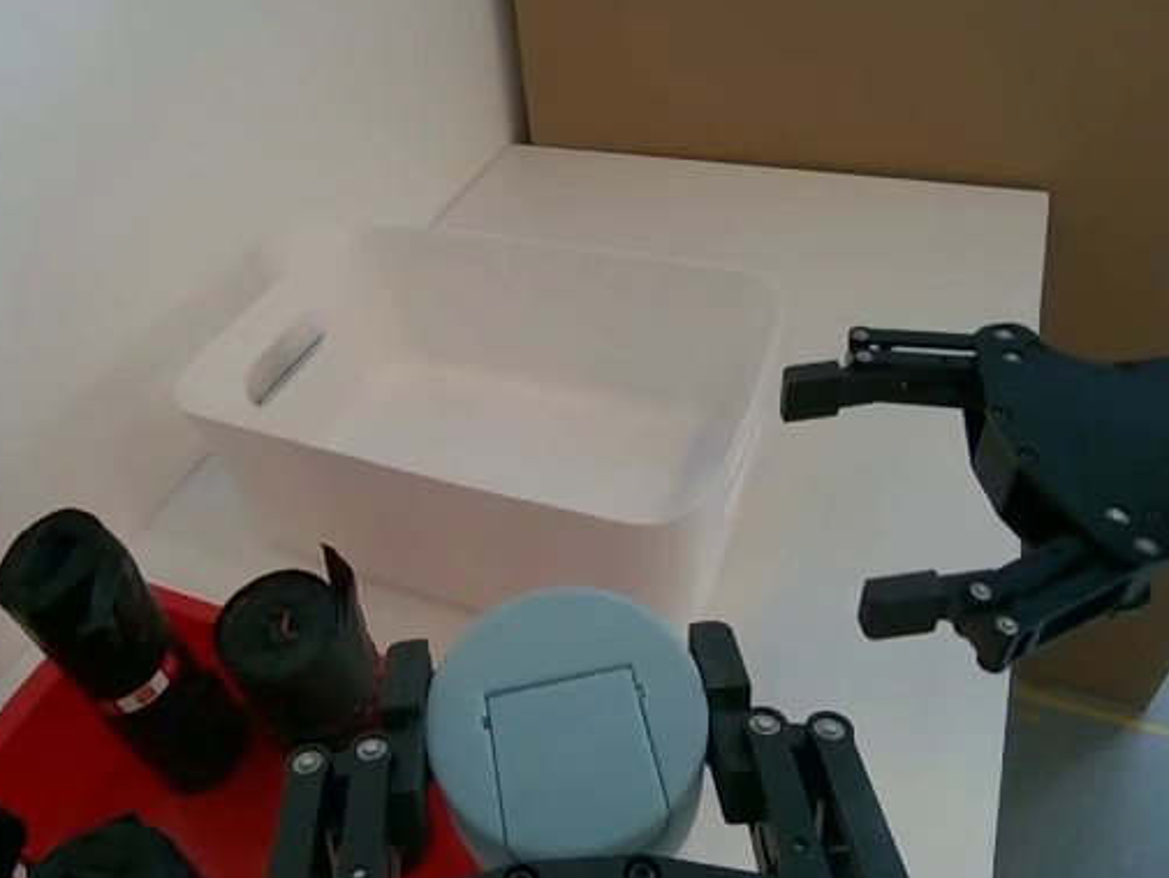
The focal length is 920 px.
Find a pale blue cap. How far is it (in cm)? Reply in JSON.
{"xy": [556, 716], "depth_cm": 16.4}
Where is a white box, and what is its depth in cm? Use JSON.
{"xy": [501, 408], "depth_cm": 61.9}
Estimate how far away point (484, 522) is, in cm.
42.2
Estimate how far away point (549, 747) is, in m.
0.16
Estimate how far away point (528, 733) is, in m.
0.16
